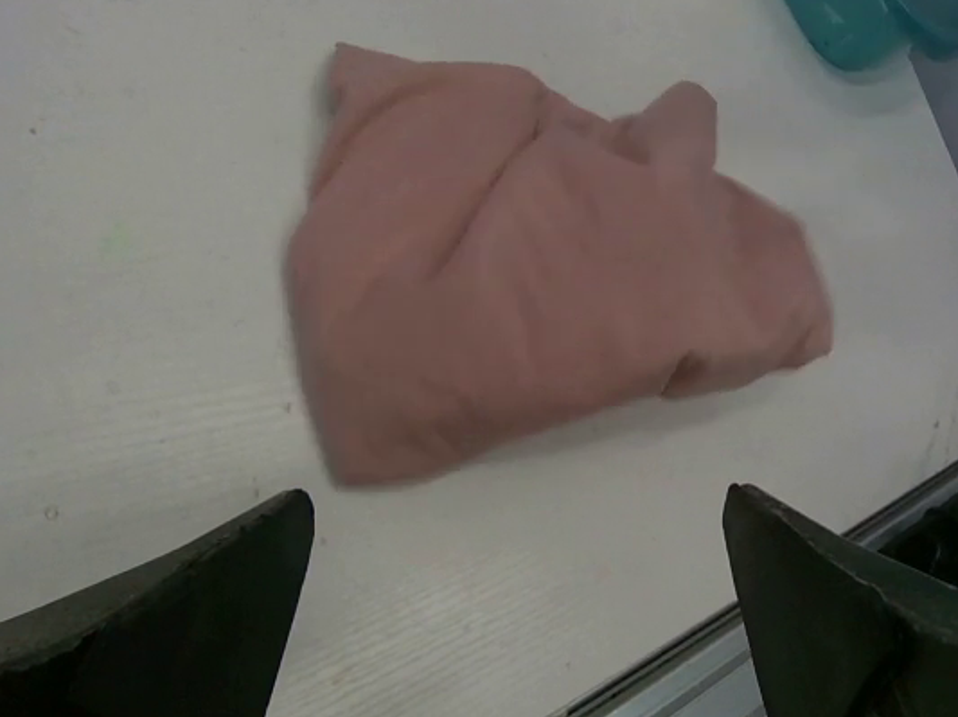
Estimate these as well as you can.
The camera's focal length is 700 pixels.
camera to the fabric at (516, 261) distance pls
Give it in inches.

10.7 in

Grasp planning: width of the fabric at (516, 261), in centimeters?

19.9 cm

